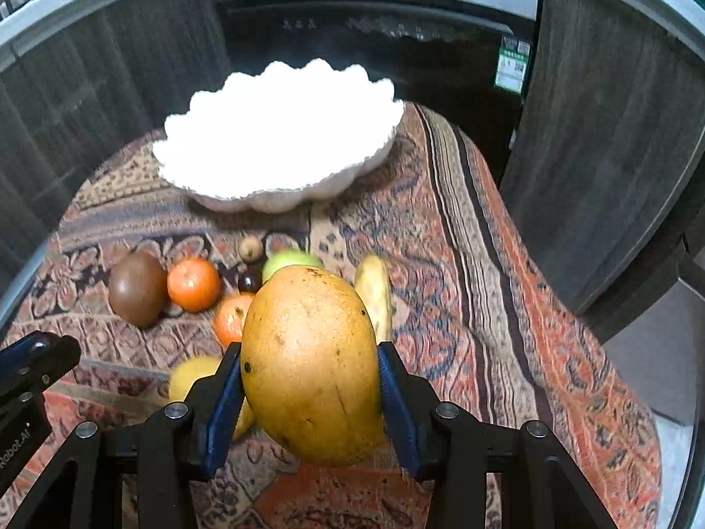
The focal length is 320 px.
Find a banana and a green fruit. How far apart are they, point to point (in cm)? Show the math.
Banana: at (373, 288), depth ≈ 22.7 cm
Green fruit: at (290, 256), depth ≈ 23.3 cm
Gap in the image plane ≈ 6.5 cm
Depth gap = 23.3 - 22.7 = 0.6 cm
Distance = √(gap in the image plane² + depth gap²) = √(6.5² + 0.6²) = 6.5 cm
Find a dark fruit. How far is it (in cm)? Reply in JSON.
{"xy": [138, 295], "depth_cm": 23.3}
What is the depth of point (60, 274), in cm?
31.2
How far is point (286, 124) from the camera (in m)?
0.40
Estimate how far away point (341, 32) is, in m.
0.43
